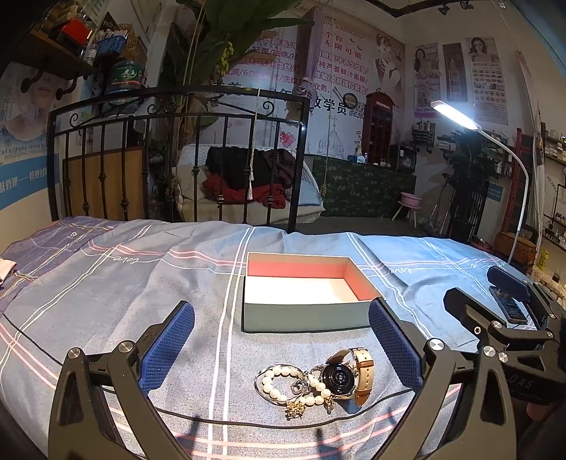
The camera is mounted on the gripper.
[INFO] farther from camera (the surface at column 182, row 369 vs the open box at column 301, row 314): The open box at column 301, row 314
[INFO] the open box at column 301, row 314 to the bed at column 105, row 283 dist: 0.34 m
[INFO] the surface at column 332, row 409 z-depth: 0.16 m
